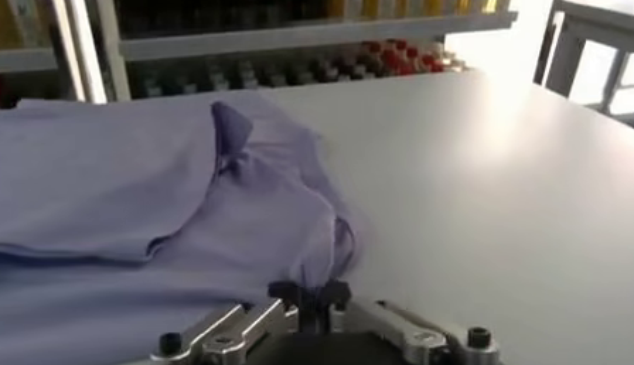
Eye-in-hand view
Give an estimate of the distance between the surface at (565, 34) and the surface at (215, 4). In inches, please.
Approx. 27.4 in.
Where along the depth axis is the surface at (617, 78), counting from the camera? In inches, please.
Approx. 87.3 in.
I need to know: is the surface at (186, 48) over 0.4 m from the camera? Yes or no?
Yes.
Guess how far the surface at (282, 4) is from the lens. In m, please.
Approx. 0.936 m.
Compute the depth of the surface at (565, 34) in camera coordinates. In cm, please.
Approx. 96.4 cm.
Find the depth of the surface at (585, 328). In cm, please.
Approx. 20.8 cm.
